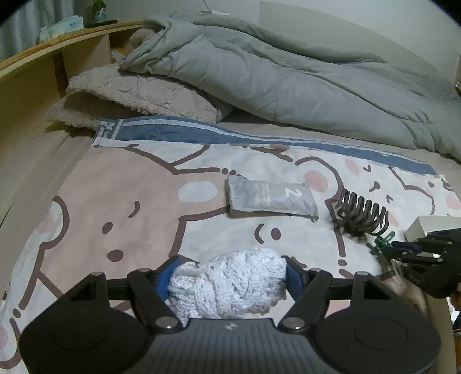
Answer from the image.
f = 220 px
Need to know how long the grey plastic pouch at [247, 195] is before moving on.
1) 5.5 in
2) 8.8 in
1)

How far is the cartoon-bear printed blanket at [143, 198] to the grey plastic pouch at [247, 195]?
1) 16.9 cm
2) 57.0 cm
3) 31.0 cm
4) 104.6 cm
1)

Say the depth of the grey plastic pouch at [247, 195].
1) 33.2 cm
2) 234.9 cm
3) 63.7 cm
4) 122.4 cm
1)

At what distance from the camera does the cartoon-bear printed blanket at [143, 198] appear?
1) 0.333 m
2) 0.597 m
1)

